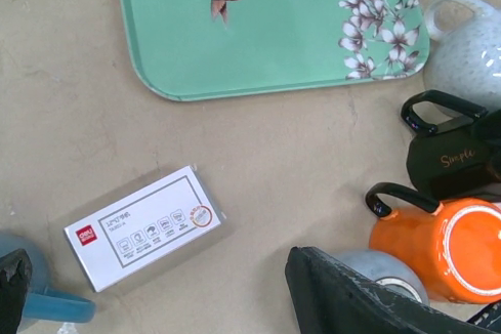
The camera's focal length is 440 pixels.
1. Direction check: does moving the white box near (128, 235) to the green flowered tray near (266, 12) mean going left or right in the image?
right
2. For reaching the white box near (128, 235), does the green flowered tray near (266, 12) go up or down in the picture?
down
3. Would 6 centimeters of travel straight ahead put the fingertips further forward than the white box near (128, 235)? Reply YES or NO.
NO
